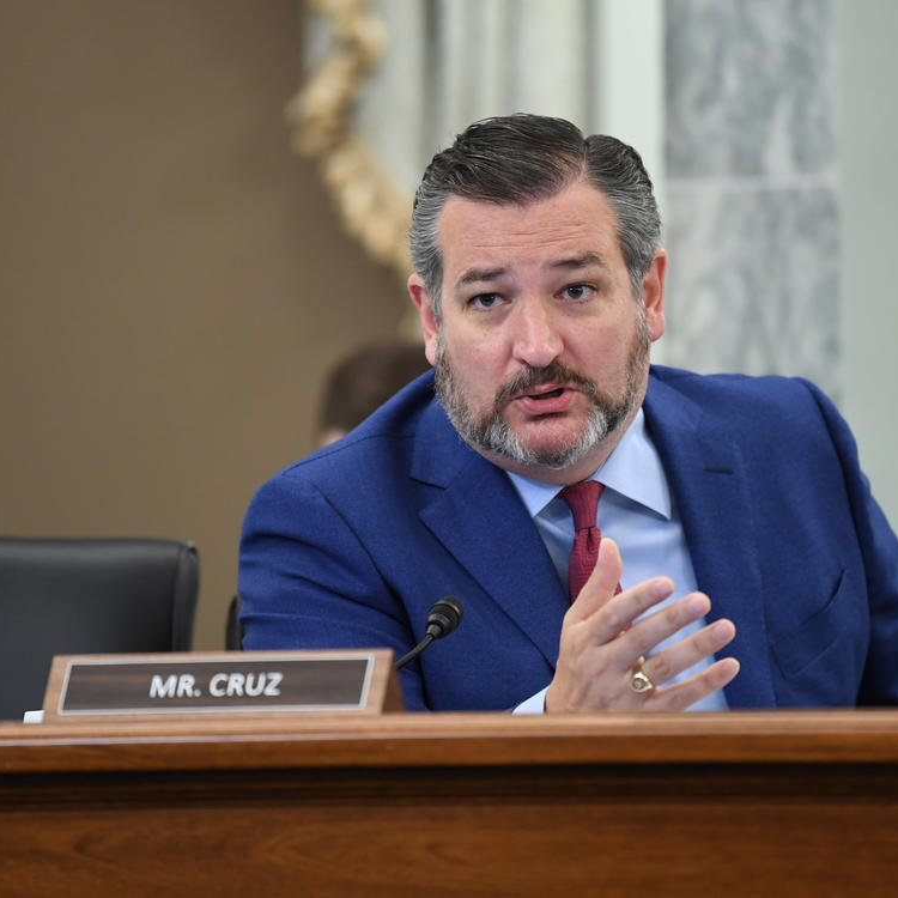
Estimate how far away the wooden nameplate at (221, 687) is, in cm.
433.1
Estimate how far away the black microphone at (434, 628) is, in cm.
446.6
